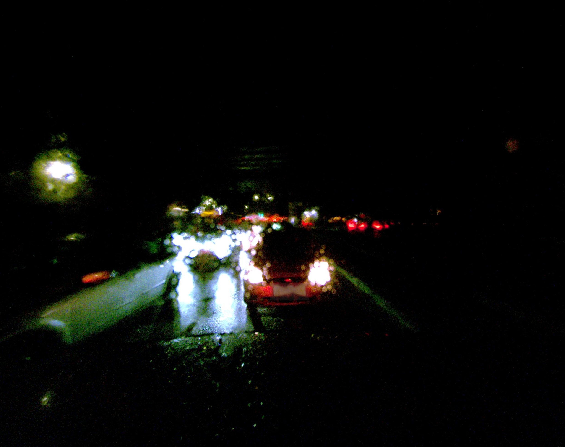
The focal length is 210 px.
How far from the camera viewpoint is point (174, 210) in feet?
74.6

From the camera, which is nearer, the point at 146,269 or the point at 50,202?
the point at 146,269

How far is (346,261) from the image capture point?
777 cm

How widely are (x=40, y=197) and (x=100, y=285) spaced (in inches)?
494

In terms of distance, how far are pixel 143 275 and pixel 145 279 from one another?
104 millimetres

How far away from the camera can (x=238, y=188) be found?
20880 mm

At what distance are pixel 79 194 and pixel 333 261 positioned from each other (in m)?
14.8

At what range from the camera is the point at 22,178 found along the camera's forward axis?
971 cm

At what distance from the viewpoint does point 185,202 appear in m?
25.4

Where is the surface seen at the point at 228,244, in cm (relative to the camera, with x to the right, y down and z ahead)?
(-218, 83, 856)

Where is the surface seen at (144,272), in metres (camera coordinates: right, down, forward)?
(-2.36, 0.83, 3.61)

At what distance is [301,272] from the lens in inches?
146

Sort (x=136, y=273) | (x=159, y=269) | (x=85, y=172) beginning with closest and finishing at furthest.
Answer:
(x=136, y=273) → (x=159, y=269) → (x=85, y=172)

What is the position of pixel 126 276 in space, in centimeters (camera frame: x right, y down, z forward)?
(-231, 78, 314)

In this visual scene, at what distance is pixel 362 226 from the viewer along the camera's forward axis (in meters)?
24.6

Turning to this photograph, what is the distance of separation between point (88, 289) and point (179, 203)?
23791 millimetres

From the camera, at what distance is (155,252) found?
414 centimetres

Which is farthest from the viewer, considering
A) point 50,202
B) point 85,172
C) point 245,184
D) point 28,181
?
point 245,184

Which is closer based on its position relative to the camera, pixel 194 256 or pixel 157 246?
pixel 157 246

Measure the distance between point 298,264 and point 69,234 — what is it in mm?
14312

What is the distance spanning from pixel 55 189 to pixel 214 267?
1004 centimetres

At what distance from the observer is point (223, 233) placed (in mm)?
10326
